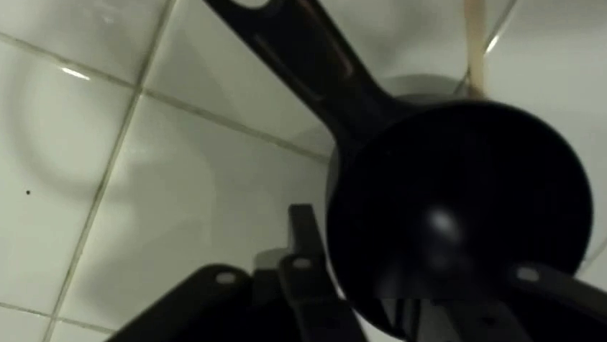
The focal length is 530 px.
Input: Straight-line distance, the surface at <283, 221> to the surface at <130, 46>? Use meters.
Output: 0.093 m.
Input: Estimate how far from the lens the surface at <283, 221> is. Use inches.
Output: 8.7 in.
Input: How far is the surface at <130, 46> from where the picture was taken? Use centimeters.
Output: 17.7 cm.
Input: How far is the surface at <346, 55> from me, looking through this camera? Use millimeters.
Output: 154 mm.
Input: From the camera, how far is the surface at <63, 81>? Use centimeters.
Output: 17.8 cm.
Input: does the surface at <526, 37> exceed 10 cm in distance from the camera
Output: Yes.
